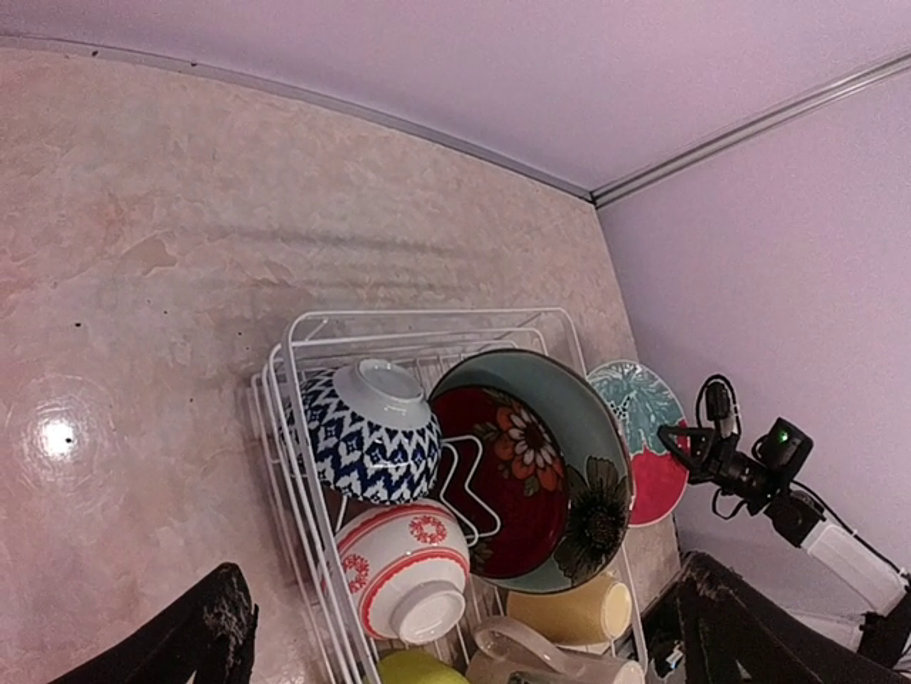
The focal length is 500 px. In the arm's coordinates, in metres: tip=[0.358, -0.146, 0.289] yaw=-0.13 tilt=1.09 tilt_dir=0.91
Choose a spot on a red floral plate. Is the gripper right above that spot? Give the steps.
Red floral plate: pixel (514, 456)
Spot straight below the gripper: (168, 547)
Offset right in the image ~ 0.214 m
Offset up in the image ~ 0.079 m
Image right, in the arm's axes = (cos(yaw), sin(yaw)) = (cos(-0.13), sin(-0.13)) = (0.992, -0.130)
Image up, in the arm's axes = (-sin(yaw), cos(yaw)) = (0.130, 0.992)
Move = offset right * image right + offset up * image up = 0.214 * (0.992, -0.130) + 0.079 * (0.130, 0.992) = (0.223, 0.051) m
Target = tip + move = (0.358, -0.146) + (0.223, 0.051) = (0.581, -0.095) m
Length of the move = sqrt(0.223**2 + 0.051**2) = 0.229 m
Lined up (within 0.02 m)? 0.229 >= 0.02, so no
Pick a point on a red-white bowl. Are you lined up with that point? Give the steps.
Red-white bowl: pixel (403, 555)
Spot straight below the gripper: (168, 547)
Offset right in the image ~ 0.117 m
Offset up in the image ~ 0.007 m
Image right, in the arm's axes = (cos(yaw), sin(yaw)) = (cos(-0.13), sin(-0.13)) = (0.992, -0.130)
Image up, in the arm's axes = (-sin(yaw), cos(yaw)) = (0.130, 0.992)
Move = offset right * image right + offset up * image up = 0.117 * (0.992, -0.130) + 0.007 * (0.130, 0.992) = (0.117, -0.008) m
Target = tip + move = (0.358, -0.146) + (0.117, -0.008) = (0.475, -0.154) m
Length of the move = sqrt(0.117**2 + (-0.008)**2) = 0.117 m
Lined up (within 0.02 m)? 0.117 >= 0.02, so no
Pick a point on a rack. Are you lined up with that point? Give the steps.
Rack: pixel (424, 341)
Spot straight below the gripper: (168, 547)
Offset right in the image ~ 0.222 m
Offset up in the image ~ 0.215 m
Image right, in the arm's axes = (cos(yaw), sin(yaw)) = (cos(-0.13), sin(-0.13)) = (0.992, -0.130)
Image up, in the arm's axes = (-sin(yaw), cos(yaw)) = (0.130, 0.992)
Move = offset right * image right + offset up * image up = 0.222 * (0.992, -0.130) + 0.215 * (0.130, 0.992) = (0.248, 0.184) m
Target = tip + move = (0.358, -0.146) + (0.248, 0.184) = (0.606, 0.038) m
Length of the move = sqrt(0.248**2 + 0.184**2) = 0.309 m
Lined up (within 0.02 m)? 0.309 >= 0.02, so no
